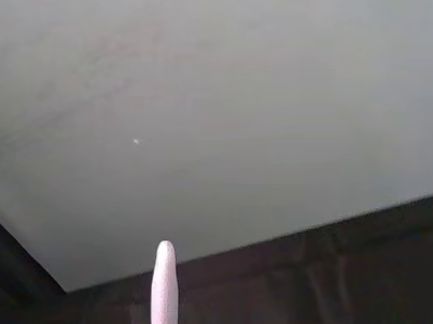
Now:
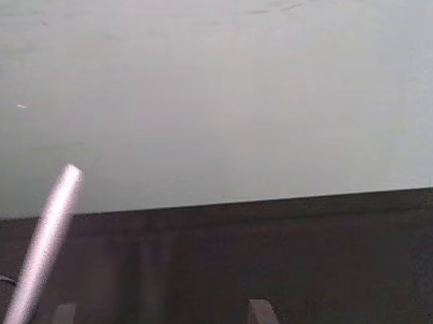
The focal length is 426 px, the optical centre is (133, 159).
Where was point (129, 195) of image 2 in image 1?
[275, 197]
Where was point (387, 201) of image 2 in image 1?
out of view
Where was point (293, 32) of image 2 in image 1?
out of view
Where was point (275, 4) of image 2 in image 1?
out of view
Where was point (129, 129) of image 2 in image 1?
[254, 130]
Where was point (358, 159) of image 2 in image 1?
out of view
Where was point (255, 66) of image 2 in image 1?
[385, 14]
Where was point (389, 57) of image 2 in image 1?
out of view
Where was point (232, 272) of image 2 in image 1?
out of view
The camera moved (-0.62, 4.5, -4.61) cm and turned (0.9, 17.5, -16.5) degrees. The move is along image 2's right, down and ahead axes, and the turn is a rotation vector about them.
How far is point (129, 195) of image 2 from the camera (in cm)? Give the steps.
Match in image 1: (275, 197)
Lens distortion: small
Without the rotation = (275, 197) rotated by (-0.9, -17.5, 16.5) degrees = (125, 221)
Disparity in y = 221 - 195 = 26 px
Pixels from centre = 221 - 159 = 62 px
Depth = (focal length * move down - pixels from centre * move ahead) / disparity = (426 * 4.5 - 62 * (-4.61)) / 26 = (1917 - (-285.82)) / 26 = 2202.82 / 26 = 84.7 cm
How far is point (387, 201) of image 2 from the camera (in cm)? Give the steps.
Match in image 1: out of view, so can't triangulate
Depth: about 41.5 cm
